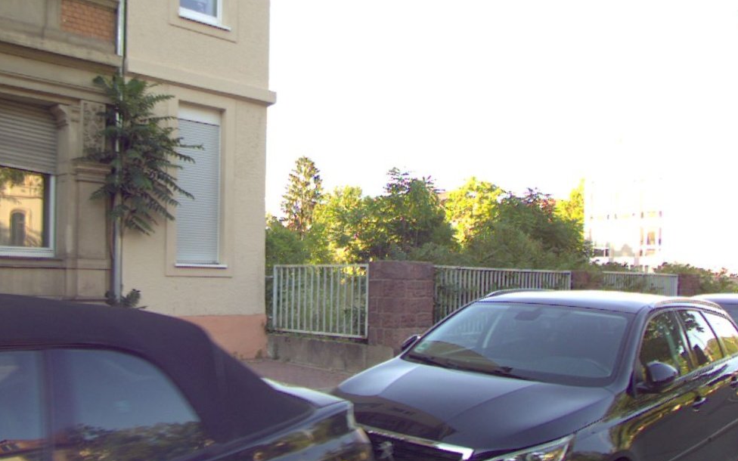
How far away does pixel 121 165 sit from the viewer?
33.9ft

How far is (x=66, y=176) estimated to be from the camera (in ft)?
32.9

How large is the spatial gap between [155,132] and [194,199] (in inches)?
52.5

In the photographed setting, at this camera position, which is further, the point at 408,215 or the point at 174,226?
the point at 408,215

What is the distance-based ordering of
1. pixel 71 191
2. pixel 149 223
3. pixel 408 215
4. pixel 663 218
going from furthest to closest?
pixel 663 218, pixel 408 215, pixel 149 223, pixel 71 191

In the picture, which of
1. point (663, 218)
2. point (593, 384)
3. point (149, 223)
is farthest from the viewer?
point (663, 218)

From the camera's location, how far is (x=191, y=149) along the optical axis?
459 inches

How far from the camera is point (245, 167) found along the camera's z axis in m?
12.4

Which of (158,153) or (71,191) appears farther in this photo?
(158,153)

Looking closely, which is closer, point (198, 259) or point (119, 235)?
point (119, 235)

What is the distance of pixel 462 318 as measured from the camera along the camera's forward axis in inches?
229

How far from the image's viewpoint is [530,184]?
1431 inches

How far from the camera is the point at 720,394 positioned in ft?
18.2

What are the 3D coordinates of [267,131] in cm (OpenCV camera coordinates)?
(-174, -162, 1276)

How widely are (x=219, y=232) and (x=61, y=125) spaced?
3.06 meters

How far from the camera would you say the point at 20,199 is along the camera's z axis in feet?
33.5

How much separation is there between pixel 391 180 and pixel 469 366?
30.8 meters

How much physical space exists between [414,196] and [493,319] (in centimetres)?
2923

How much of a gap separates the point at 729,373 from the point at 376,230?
92.5 ft

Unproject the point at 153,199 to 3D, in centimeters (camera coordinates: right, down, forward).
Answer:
(-319, -46, 1090)

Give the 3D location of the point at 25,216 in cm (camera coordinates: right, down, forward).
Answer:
(-495, -23, 1022)

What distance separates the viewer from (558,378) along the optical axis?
466cm

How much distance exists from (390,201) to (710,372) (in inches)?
1169
